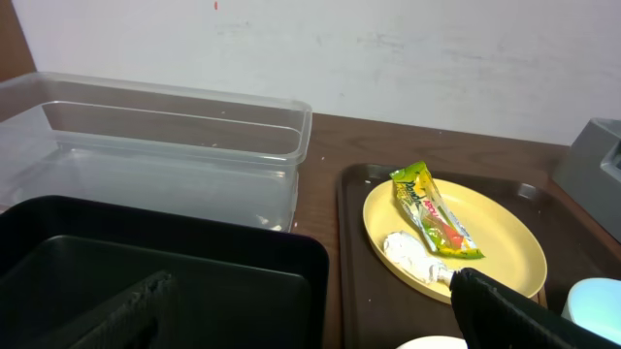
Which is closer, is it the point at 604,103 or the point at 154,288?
the point at 154,288

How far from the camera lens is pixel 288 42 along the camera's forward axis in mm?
531

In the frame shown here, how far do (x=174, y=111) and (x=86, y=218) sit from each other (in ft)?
0.577

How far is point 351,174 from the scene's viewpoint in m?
0.427

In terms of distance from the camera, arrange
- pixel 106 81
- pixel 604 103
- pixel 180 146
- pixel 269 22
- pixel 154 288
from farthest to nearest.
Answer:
pixel 604 103, pixel 269 22, pixel 106 81, pixel 180 146, pixel 154 288

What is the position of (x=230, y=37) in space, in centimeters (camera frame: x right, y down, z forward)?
(-14.0, -23.4, 53.1)

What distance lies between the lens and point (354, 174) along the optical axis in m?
0.428

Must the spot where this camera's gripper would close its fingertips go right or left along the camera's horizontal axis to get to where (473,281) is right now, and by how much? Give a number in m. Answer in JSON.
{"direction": "right", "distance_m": 0.044}

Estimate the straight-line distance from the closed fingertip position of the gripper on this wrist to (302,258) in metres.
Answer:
0.186

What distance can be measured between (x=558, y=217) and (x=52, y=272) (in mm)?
551

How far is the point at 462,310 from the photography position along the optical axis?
0.091 m

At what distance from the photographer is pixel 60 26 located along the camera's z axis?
1.757 feet

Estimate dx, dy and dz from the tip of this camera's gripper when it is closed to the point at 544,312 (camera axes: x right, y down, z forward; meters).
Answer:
(0.050, -0.005, -0.030)

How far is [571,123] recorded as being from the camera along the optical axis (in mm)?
585

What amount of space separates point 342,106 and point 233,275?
399 millimetres

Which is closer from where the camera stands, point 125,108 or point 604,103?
point 125,108

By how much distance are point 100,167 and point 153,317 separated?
25.2 centimetres

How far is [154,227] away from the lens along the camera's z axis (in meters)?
0.279

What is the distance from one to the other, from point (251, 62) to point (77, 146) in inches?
13.70

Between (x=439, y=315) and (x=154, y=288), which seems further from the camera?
(x=439, y=315)

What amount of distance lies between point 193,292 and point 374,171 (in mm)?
273

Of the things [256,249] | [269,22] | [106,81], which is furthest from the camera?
[269,22]

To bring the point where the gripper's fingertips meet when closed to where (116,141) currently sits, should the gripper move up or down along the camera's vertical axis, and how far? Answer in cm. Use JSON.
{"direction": "up", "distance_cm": 6.2}

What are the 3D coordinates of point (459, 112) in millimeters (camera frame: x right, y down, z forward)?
(272, -116, 585)

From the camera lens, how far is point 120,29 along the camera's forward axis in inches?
20.95

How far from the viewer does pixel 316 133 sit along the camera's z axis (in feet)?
1.740

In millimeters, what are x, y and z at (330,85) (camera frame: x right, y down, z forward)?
(31, -162, 568)
